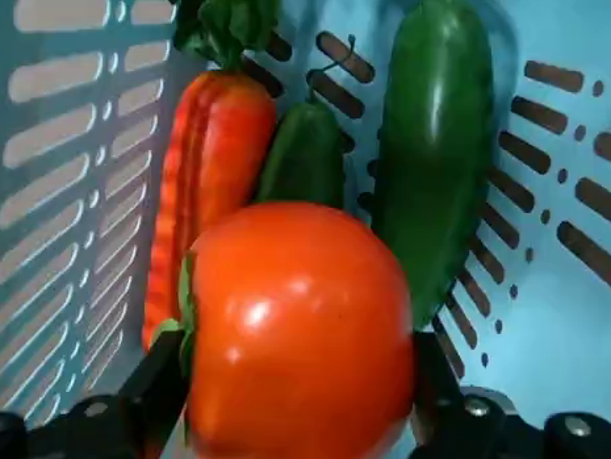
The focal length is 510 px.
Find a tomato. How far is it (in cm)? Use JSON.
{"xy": [300, 395], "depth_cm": 11.2}
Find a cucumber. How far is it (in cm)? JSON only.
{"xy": [435, 153], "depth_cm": 21.8}
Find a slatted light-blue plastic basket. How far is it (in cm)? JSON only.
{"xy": [598, 300], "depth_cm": 15.9}
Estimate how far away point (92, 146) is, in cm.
16.9
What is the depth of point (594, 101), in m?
0.180
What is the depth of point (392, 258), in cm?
14.1
